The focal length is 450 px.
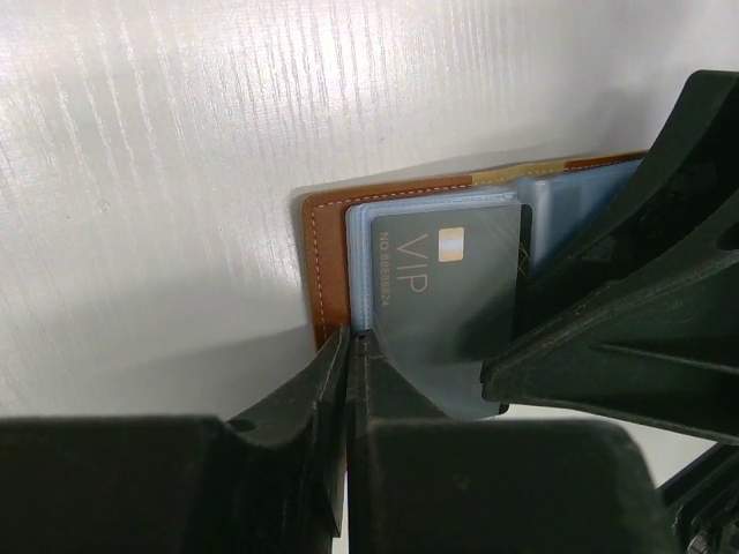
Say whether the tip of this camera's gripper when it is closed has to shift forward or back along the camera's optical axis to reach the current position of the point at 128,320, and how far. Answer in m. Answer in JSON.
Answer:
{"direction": "back", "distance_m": 0.029}

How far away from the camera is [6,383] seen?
0.364ft

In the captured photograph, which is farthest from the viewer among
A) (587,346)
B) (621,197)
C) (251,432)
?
(621,197)

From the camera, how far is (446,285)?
0.15m

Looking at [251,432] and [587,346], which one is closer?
[251,432]

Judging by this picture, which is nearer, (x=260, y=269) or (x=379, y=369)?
(x=379, y=369)

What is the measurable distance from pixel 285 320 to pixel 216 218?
0.125 ft

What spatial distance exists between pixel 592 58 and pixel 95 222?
0.18 meters

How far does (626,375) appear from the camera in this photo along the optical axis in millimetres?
137

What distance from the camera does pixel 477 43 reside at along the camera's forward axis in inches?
5.87

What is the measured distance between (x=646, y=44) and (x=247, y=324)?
7.73 inches

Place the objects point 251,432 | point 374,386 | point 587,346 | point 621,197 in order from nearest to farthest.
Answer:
point 251,432 → point 374,386 → point 587,346 → point 621,197

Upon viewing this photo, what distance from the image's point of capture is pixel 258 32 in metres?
0.12

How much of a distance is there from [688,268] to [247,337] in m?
0.12

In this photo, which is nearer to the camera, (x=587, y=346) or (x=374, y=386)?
(x=374, y=386)

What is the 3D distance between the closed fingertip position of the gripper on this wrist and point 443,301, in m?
0.03

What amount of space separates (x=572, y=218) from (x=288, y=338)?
10.9cm

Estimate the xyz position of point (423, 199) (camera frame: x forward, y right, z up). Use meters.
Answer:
(0.145, 0.016, 0.027)

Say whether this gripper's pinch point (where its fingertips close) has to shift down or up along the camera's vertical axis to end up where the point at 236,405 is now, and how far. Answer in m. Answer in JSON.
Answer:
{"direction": "down", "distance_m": 0.020}

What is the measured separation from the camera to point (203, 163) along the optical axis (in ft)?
0.39

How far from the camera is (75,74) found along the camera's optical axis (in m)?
0.10

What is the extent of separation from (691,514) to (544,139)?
1.110 feet

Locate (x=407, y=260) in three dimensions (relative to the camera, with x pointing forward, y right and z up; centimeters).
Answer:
(14.6, 1.1, 0.7)

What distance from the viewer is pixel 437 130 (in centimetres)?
15.1

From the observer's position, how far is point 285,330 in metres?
0.14

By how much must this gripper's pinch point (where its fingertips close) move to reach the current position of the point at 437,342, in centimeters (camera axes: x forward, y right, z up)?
(1.0, 2.9, -0.2)

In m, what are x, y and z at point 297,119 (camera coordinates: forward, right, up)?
(0.128, -0.021, 0.046)
